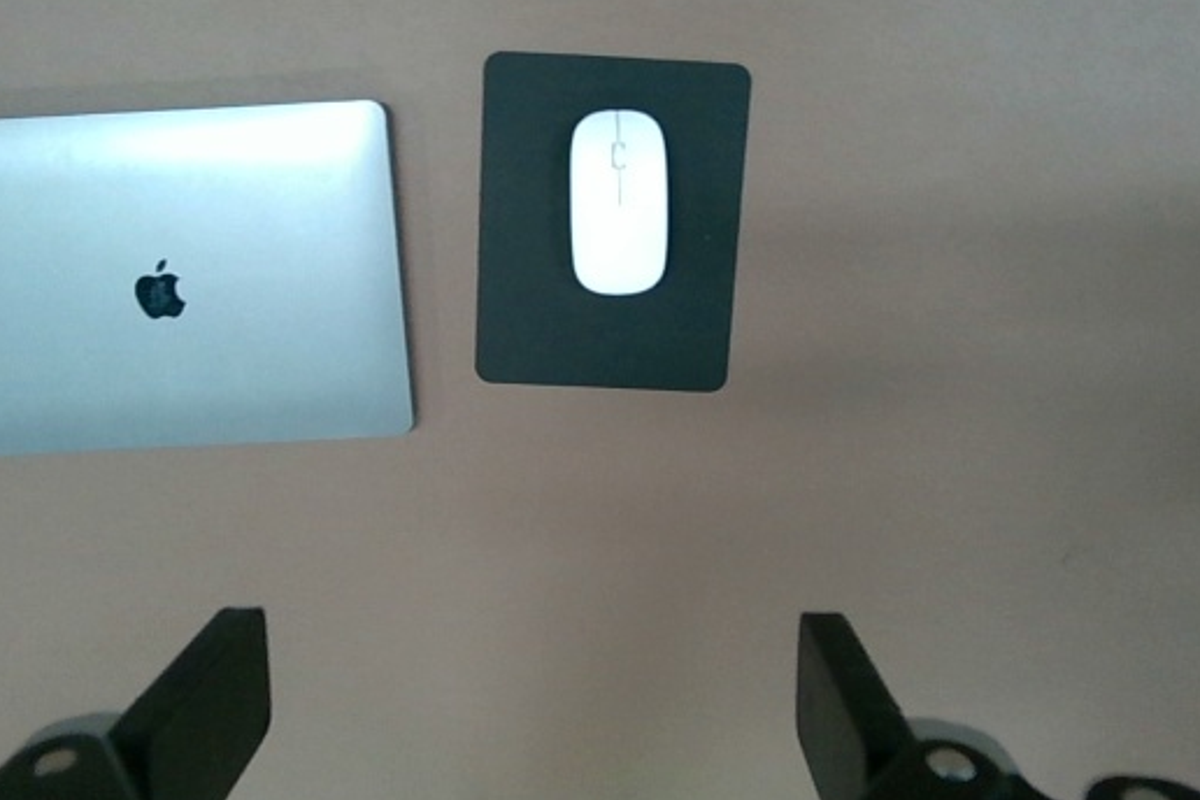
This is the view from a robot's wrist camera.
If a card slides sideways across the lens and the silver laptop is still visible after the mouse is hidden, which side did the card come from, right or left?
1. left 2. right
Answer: 2
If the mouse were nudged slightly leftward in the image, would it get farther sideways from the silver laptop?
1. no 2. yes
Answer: 1
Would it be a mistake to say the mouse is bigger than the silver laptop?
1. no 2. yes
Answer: 2
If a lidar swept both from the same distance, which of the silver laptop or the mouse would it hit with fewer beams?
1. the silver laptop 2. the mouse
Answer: 2
